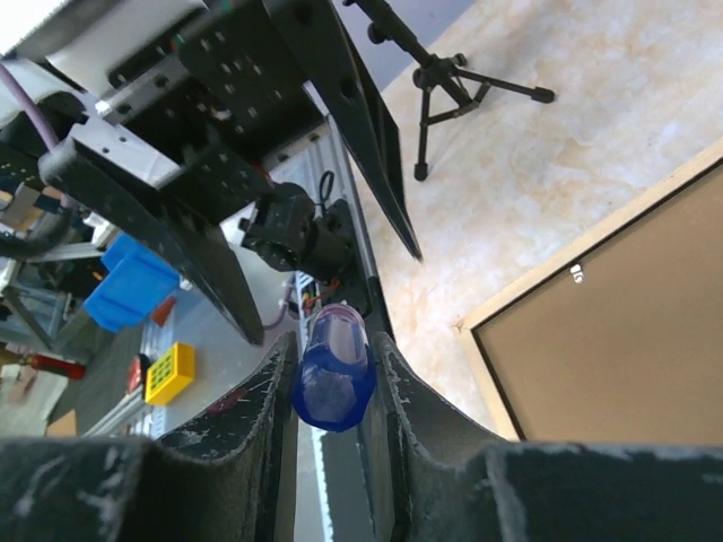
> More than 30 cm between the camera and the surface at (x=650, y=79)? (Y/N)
Y
